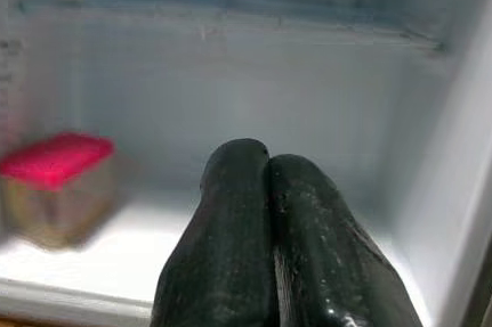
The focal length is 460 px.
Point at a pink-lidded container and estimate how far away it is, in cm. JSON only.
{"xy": [58, 181], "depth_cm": 34.4}
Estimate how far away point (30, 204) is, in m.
0.362
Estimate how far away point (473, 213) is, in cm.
29.7
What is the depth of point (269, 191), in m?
0.080
